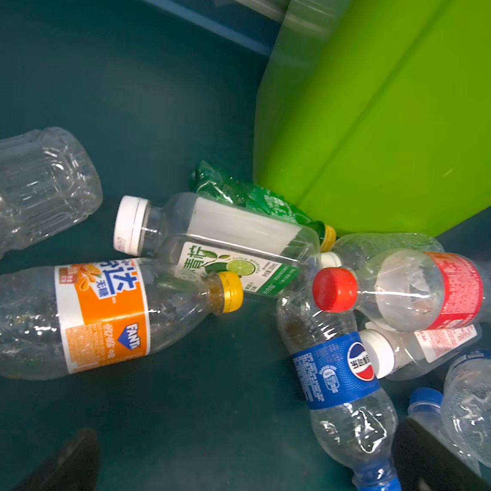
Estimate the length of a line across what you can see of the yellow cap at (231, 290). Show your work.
True size ≈ 2.8 cm
Edge pixels: (229, 271), (234, 310)
Apparent size = sqrt((234 - 229)^2 + (310 - 271)^2) = 39 px
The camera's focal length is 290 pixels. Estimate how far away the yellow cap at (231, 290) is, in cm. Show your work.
Depth = focal length * true size / apparent size = 290 * 2.8 / 39 = 20.8 cm
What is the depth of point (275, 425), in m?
0.228
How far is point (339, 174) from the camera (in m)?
0.269
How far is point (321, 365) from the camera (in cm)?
21.2
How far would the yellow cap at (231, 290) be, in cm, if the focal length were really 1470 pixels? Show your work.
Depth = focal length * true size / apparent size = 1470 * 2.8 / 39 = 105.5 cm
